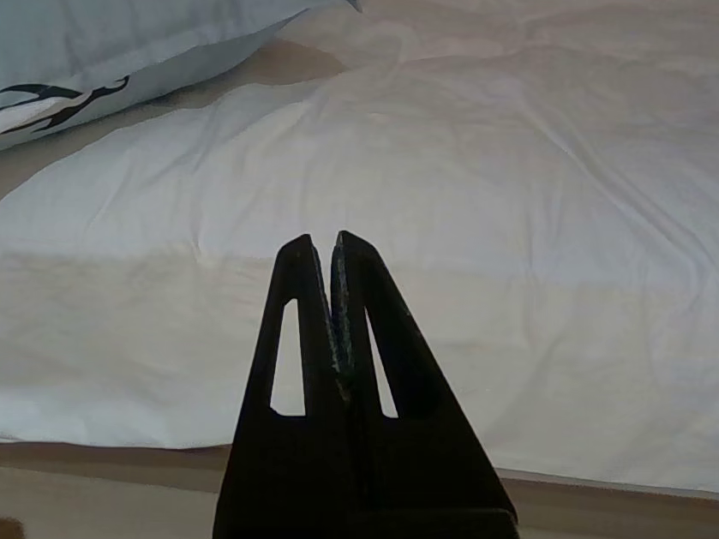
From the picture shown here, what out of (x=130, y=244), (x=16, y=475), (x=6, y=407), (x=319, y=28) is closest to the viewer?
(x=130, y=244)

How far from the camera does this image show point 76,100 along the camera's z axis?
365mm

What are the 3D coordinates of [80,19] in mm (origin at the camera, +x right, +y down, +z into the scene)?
(-190, -171, 357)

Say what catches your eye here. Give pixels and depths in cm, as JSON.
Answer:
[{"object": "rumpled white duvet", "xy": [424, 176], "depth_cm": 41.5}]

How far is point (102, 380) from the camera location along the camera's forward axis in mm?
454

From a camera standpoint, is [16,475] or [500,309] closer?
[500,309]

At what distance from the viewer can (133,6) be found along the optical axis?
373 millimetres

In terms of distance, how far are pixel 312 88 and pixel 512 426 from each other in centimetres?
32.9

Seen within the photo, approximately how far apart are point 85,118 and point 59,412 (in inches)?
10.62

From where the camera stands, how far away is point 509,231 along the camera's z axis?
0.401 m

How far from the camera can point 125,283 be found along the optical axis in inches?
15.36

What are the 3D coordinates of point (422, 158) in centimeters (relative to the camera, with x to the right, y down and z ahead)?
(4.6, -8.2, 42.5)

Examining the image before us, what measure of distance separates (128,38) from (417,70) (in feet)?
0.892

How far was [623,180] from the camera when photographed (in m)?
0.431

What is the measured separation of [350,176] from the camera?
0.409 meters

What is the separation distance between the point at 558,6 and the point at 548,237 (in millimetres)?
405

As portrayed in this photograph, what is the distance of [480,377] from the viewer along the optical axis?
17.07 inches

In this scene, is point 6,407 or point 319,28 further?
point 319,28
